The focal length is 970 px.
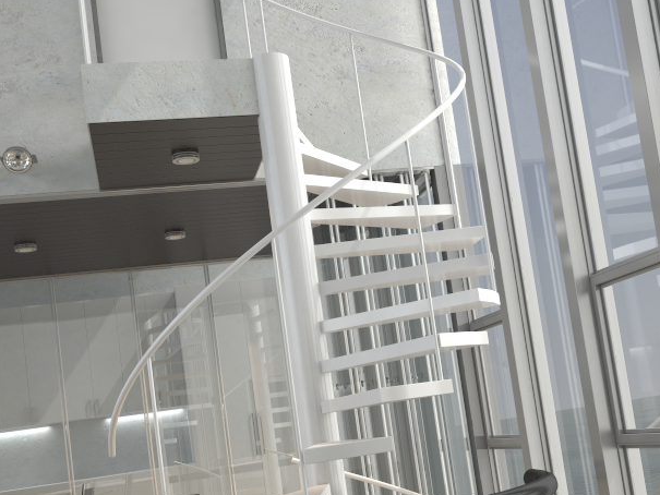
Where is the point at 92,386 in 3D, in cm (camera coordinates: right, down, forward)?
(-205, 121, 852)

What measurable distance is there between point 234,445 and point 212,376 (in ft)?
2.11

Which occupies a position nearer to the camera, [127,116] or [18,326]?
[127,116]

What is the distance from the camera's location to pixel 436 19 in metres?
6.56

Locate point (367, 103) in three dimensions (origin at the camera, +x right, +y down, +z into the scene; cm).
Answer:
(25, -96, 654)

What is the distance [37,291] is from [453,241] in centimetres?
477

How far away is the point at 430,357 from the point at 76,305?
3674 mm

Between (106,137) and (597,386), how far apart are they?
2.78 meters

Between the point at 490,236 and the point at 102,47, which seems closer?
the point at 490,236

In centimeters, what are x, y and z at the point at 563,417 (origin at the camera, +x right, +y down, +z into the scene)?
(126, 91, 510)

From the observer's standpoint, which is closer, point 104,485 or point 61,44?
point 61,44

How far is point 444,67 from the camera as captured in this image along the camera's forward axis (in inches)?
256

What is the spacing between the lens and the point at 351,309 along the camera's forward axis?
6614 millimetres

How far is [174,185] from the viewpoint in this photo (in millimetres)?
6187

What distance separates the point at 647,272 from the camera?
4.12 meters

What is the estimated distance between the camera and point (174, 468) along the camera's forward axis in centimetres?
848

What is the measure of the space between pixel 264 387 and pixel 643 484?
4.91 meters

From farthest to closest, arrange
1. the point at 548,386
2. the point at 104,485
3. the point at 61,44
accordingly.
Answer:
1. the point at 104,485
2. the point at 61,44
3. the point at 548,386

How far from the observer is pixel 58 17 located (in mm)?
6271

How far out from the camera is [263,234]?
26.4 ft

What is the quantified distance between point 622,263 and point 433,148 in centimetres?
243

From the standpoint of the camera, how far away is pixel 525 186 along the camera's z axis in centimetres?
535

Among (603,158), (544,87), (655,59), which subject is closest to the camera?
(655,59)
